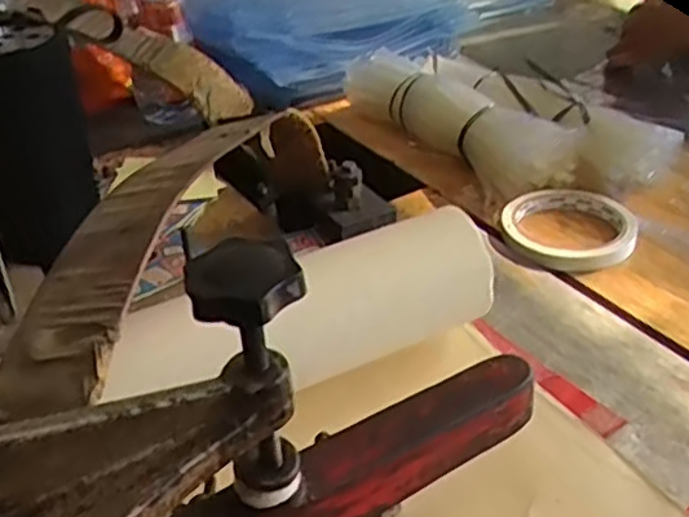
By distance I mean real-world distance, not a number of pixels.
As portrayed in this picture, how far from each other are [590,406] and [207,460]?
9.67 inches

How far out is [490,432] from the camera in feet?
1.068

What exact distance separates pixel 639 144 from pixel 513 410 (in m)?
0.355

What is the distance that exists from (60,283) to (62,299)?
12 mm

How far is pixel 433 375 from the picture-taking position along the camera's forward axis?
418 mm

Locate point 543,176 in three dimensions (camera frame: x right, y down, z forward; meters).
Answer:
(0.158, -0.065, 0.594)

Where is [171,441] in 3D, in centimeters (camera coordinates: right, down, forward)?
(-5.4, 5.7, 23.7)

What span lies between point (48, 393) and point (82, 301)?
0.147ft

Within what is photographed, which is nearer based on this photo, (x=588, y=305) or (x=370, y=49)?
(x=588, y=305)

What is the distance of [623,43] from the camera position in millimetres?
895

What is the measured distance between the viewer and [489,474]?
14.55 inches

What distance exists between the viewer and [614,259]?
0.513 metres

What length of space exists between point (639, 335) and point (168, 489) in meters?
0.327

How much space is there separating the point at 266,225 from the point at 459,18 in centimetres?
37.9

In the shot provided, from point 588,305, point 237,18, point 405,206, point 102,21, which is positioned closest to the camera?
point 588,305

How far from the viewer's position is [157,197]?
1.222ft

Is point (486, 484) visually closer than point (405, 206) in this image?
Yes

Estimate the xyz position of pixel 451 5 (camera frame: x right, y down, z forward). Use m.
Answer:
(0.116, -0.274, 0.817)

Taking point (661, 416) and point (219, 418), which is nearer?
point (219, 418)

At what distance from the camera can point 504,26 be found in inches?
39.76

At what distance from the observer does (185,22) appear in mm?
777

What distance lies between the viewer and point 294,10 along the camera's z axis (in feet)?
2.458

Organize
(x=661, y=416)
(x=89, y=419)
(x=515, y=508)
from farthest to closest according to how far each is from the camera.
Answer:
1. (x=661, y=416)
2. (x=515, y=508)
3. (x=89, y=419)
